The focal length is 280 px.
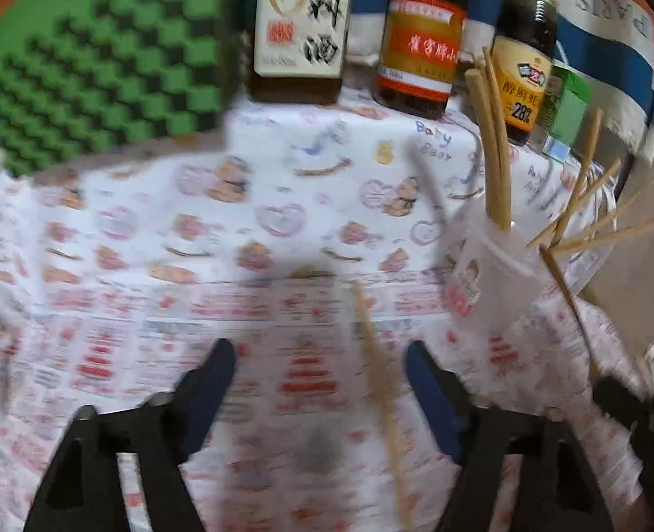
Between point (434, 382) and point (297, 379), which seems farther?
point (297, 379)

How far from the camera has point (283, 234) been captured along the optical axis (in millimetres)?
218

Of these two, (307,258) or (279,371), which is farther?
(307,258)

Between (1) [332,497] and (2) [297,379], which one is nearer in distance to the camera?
(1) [332,497]

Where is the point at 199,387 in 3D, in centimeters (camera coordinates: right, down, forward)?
(-3.9, 3.7, 7.3)

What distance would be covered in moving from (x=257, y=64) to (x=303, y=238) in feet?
0.455

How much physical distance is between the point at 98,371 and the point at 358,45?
1.099 feet

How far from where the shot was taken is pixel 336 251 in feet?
0.794

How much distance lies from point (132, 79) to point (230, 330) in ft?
0.610

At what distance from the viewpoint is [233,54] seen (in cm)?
13.9

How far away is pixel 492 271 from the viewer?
0.594 feet

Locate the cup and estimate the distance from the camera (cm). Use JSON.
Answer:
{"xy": [498, 275], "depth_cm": 17.7}

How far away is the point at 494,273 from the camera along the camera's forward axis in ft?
0.592

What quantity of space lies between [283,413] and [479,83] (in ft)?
0.804

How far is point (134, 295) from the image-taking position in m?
0.213

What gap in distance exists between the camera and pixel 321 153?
0.573ft

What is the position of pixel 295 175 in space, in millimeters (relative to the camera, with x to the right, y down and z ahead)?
(-21, -61, 184)

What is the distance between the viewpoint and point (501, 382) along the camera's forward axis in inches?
7.49
